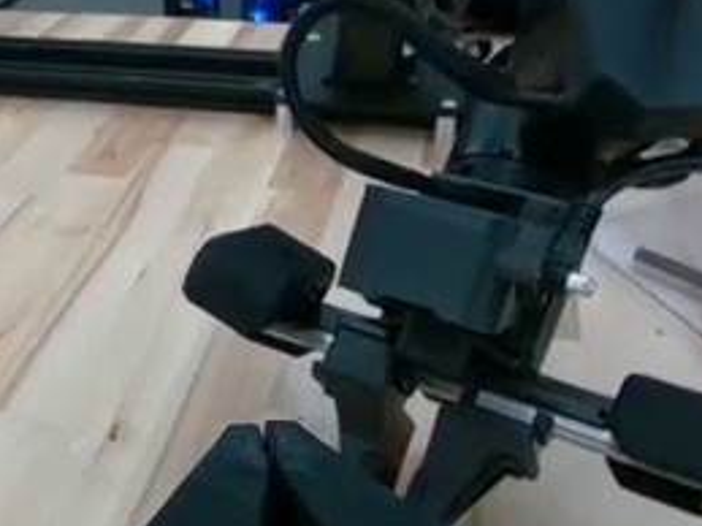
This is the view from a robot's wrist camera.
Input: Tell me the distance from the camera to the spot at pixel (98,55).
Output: About 69 cm.
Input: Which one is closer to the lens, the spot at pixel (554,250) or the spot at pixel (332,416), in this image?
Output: The spot at pixel (554,250).
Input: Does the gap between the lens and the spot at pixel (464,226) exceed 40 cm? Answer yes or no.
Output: No.
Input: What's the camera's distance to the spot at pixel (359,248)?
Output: About 27 cm.
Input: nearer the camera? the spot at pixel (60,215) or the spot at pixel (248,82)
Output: The spot at pixel (60,215).
